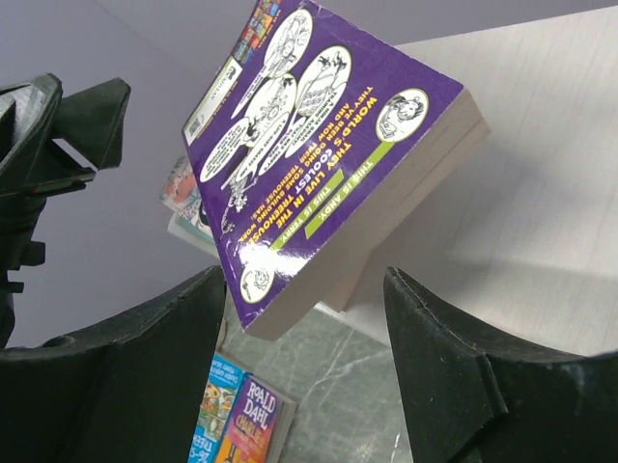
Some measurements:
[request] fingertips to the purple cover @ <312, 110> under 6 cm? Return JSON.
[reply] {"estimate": false}
